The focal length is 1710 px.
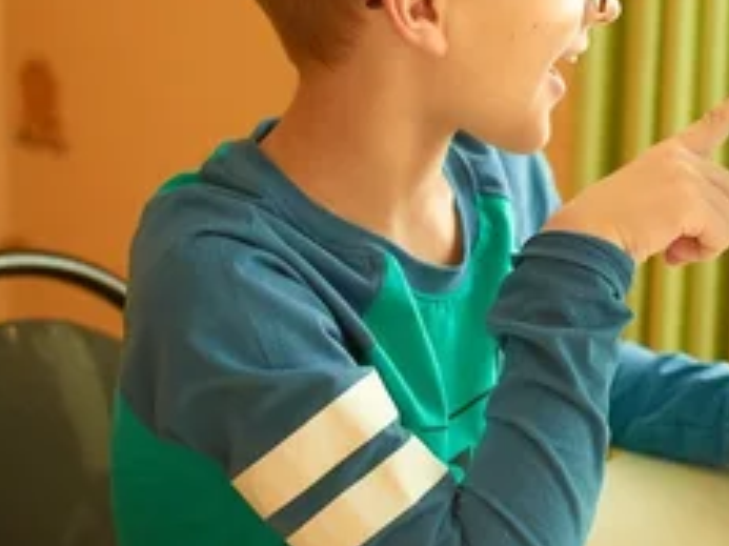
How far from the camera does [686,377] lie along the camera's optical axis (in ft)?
4.33

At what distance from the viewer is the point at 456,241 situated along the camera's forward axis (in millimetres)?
1296

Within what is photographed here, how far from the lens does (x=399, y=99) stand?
1.20 m

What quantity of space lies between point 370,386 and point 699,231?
0.24 m

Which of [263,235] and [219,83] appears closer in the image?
[263,235]

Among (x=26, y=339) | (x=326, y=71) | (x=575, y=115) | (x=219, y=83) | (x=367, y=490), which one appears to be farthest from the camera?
(x=219, y=83)

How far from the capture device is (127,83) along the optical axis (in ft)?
8.34

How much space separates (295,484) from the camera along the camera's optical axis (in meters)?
1.02

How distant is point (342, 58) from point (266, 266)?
0.19 meters

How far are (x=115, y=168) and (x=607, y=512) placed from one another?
1532mm

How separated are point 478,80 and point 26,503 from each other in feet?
1.79

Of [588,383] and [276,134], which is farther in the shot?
[276,134]

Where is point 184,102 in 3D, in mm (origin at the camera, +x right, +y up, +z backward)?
(-255, 244, -2463)

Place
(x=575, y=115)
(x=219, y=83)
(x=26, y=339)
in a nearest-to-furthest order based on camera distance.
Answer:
1. (x=26, y=339)
2. (x=575, y=115)
3. (x=219, y=83)

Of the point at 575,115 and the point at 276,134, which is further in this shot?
the point at 575,115

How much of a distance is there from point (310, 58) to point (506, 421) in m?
0.33

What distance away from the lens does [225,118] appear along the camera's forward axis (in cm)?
242

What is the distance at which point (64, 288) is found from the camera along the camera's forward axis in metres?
2.70

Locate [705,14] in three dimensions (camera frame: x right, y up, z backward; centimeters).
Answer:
(34, 26, -170)

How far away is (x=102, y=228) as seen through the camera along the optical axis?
266cm

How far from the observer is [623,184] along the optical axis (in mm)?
1100

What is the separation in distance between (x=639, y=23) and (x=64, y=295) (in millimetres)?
1266

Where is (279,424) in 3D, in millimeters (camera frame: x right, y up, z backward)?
(-49, -89, -1023)
